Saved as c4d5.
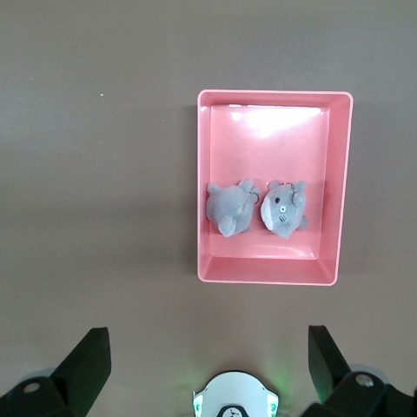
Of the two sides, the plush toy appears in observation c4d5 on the right.
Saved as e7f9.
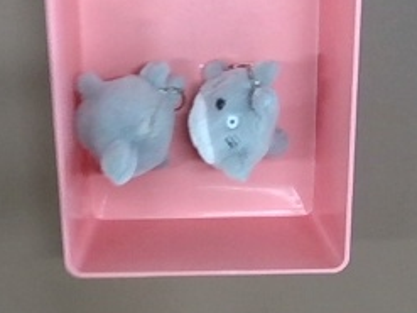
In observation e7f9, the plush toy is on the left.
